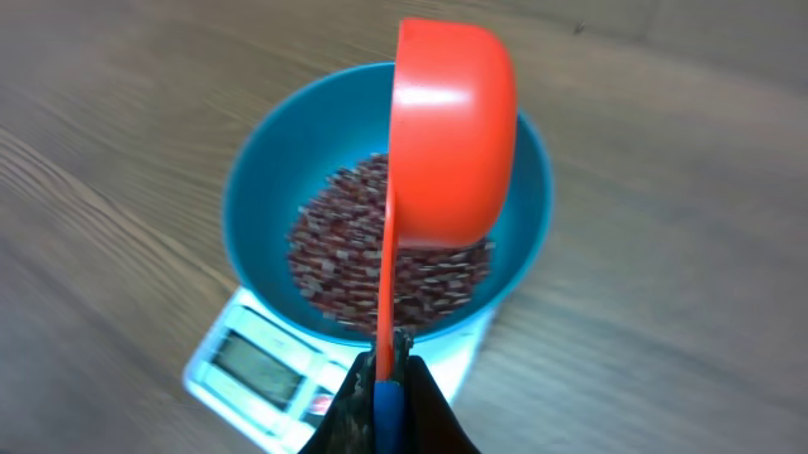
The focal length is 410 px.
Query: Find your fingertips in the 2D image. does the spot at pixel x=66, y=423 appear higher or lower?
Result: In the 2D image, the spot at pixel x=66, y=423 appears lower than the fingertips.
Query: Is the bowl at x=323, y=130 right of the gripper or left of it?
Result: Should be left.
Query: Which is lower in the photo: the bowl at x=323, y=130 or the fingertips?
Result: In the photo, the fingertips appear lower than the bowl at x=323, y=130.
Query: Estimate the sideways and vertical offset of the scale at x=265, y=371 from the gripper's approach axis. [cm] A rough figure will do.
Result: It's 8 centimeters to the left and 12 centimeters down in the gripper's frame.
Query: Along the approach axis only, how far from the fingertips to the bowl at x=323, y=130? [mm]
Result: 193 millimeters forward.
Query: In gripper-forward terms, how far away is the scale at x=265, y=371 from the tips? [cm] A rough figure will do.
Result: 12 centimeters.
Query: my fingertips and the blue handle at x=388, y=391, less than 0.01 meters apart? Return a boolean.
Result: false
